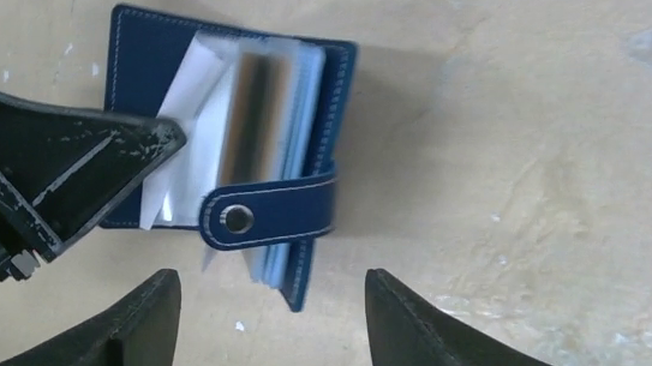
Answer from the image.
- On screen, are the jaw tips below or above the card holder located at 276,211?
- Below
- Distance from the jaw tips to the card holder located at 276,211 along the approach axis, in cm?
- Approximately 3.5 centimetres
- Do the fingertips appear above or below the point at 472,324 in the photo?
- Above
